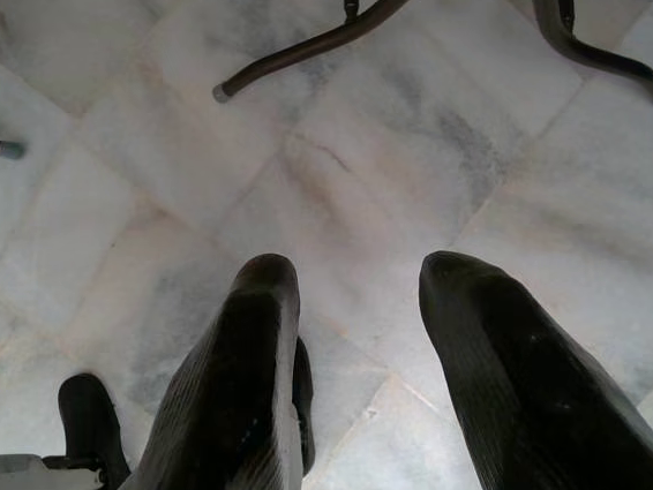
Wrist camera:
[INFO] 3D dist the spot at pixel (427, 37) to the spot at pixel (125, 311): 0.600 metres
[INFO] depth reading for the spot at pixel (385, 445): 0.645 metres
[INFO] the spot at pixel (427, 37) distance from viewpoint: 0.681 metres
